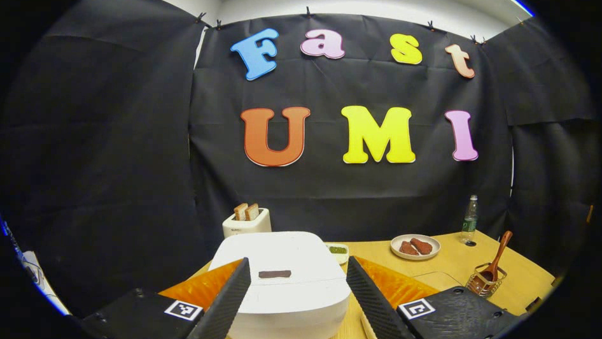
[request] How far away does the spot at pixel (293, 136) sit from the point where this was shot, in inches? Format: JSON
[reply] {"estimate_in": 33.7}
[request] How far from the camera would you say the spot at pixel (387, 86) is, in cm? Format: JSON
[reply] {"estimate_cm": 80.6}
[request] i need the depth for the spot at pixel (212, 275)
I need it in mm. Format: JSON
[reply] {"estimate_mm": 106}
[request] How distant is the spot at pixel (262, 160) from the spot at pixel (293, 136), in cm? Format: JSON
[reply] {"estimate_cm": 17.8}
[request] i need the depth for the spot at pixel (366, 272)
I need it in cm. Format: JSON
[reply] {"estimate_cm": 11.1}
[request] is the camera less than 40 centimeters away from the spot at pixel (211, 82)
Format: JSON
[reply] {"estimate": false}
